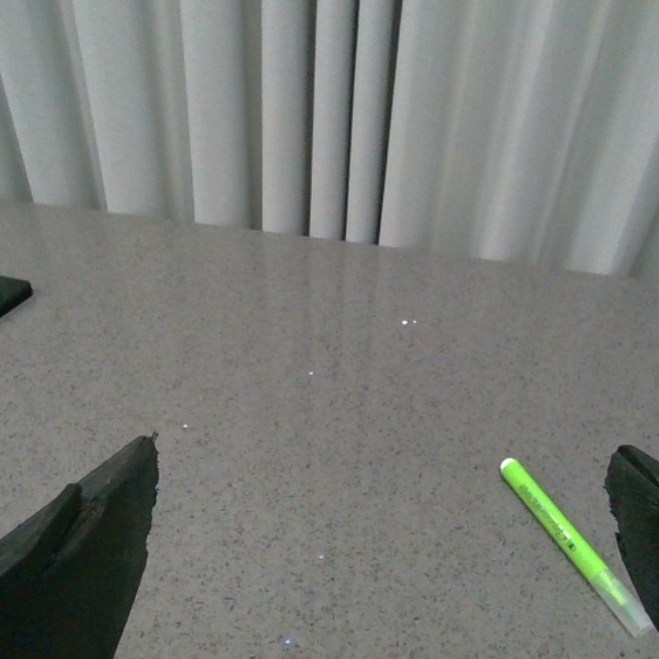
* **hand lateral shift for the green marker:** 15.9 centimeters to the right.
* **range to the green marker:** 32.2 centimeters.
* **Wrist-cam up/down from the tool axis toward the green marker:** Down.
